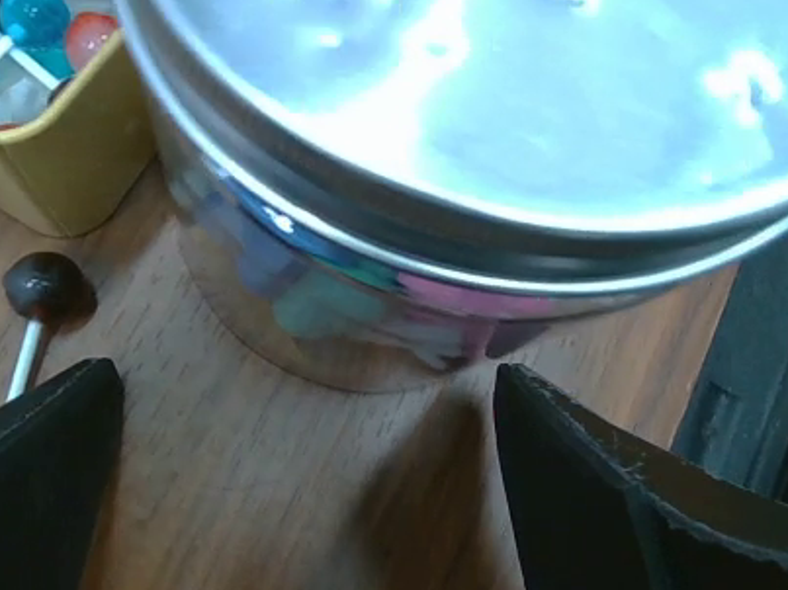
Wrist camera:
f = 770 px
[INFO] the round silver lid located at (556, 8) lateral position vs fingertips: 0.03m to the right
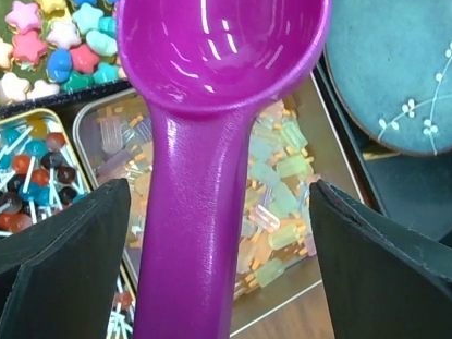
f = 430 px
[INFO] the blue plate located at (410, 50) lateral position vs fingertips: 0.19m to the right
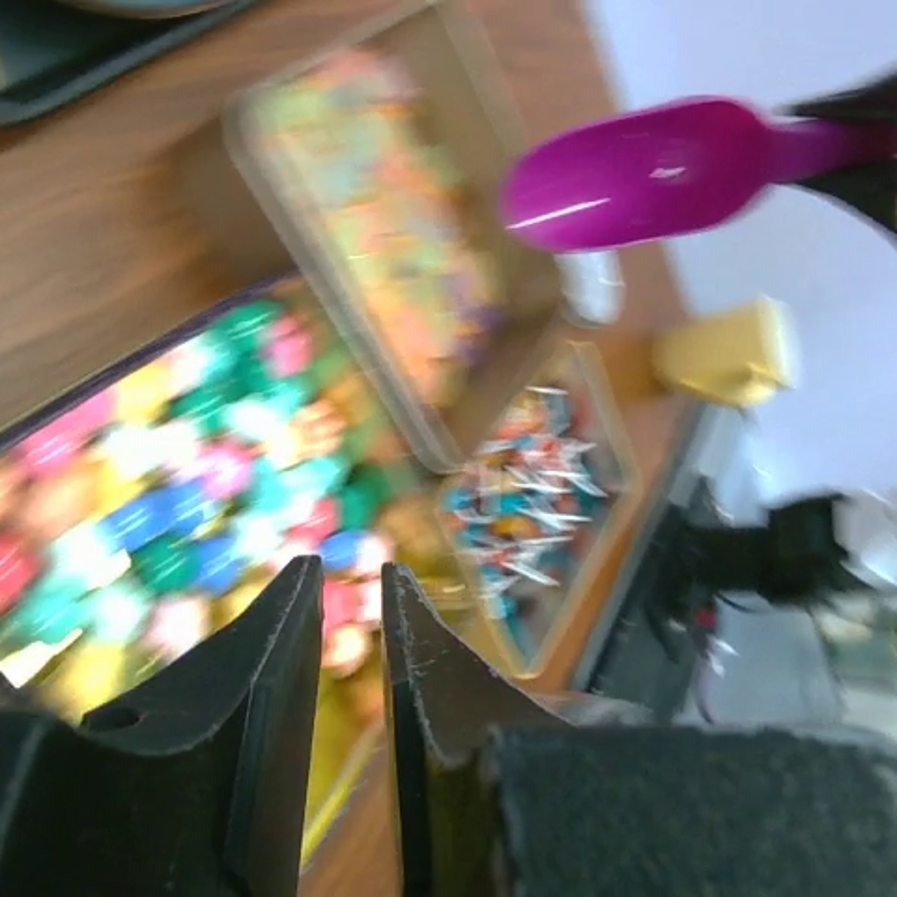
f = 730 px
[INFO] the purple scoop located at (671, 169) lateral position vs fingertips: 0.13m to the right
